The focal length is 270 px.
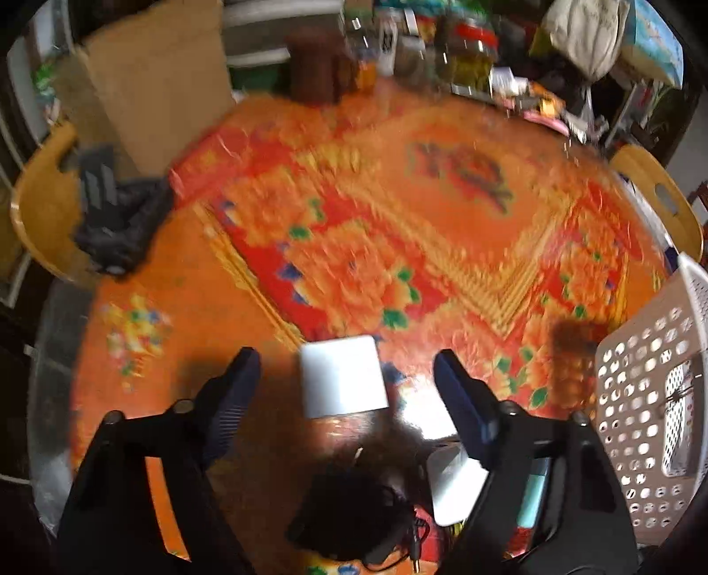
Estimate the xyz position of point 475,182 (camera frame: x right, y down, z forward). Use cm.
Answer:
(14.4, -10.6, 26.5)

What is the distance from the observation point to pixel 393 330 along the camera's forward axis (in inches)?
7.10

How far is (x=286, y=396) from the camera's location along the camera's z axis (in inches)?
6.13

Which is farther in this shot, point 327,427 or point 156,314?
point 156,314

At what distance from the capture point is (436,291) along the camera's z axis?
0.196 meters

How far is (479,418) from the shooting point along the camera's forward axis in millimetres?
68

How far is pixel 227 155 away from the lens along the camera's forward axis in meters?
0.277

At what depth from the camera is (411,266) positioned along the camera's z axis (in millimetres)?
206

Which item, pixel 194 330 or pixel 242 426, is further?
pixel 194 330

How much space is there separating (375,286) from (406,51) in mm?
460

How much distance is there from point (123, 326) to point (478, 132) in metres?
0.491

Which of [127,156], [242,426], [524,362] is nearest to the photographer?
[242,426]

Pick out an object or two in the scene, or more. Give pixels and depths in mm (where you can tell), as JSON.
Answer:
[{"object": "white square charger", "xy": [340, 380], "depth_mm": 135}, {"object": "cardboard box", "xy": [155, 79]}, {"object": "cable", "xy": [415, 544]}, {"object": "teal block", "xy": [533, 495]}]

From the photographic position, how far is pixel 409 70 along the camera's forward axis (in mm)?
383

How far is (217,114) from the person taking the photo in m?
0.315

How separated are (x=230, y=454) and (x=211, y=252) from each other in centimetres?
15.7

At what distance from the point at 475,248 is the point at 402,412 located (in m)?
0.150

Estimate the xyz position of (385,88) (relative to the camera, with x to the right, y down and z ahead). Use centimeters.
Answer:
(6.9, -33.2, 39.1)
